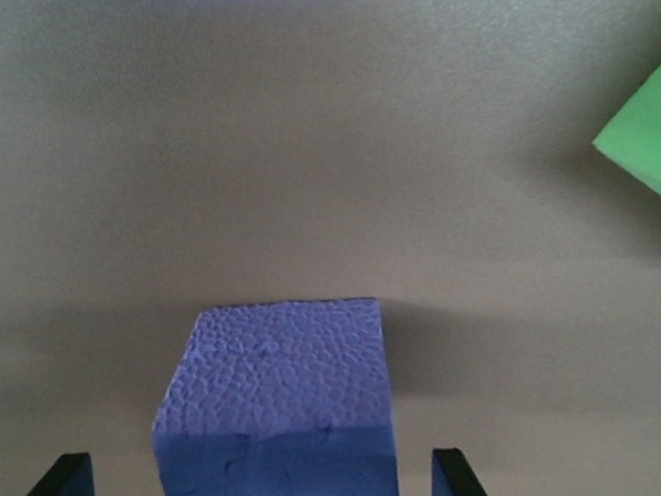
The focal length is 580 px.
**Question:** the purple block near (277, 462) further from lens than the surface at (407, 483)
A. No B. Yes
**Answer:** A

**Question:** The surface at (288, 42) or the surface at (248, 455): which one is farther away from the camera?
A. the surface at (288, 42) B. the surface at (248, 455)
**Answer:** A

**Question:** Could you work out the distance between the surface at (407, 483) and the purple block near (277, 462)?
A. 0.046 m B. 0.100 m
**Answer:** B

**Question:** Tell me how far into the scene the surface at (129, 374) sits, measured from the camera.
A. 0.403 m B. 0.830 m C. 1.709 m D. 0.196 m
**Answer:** D

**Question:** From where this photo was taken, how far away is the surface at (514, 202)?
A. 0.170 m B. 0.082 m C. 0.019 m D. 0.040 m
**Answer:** A

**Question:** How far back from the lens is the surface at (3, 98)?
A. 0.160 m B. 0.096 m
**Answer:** A

